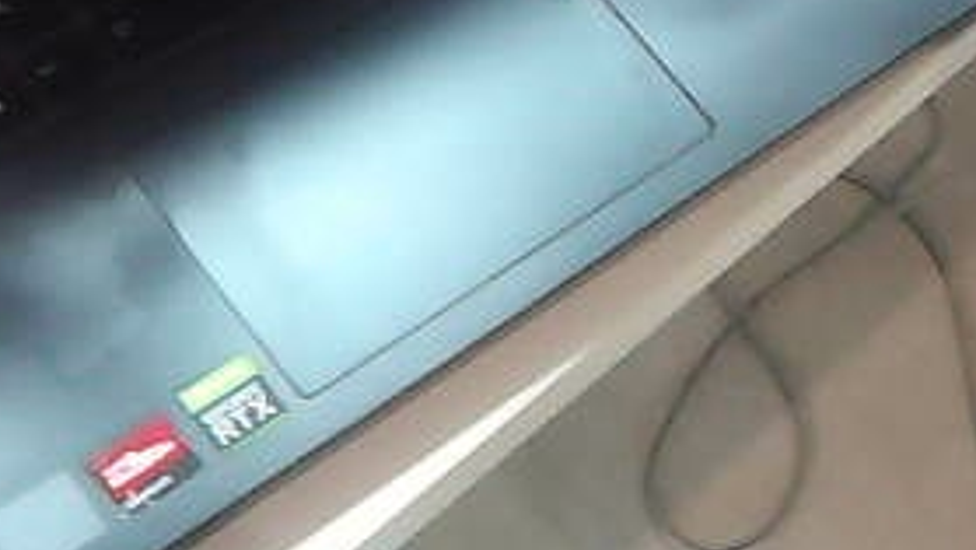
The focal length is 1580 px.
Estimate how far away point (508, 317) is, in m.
0.369
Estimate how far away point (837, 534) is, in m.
1.159
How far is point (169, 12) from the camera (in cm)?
38.8
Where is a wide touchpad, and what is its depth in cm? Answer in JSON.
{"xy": [397, 159], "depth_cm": 38.1}
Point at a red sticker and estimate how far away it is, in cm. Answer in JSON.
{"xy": [148, 464], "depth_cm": 34.6}
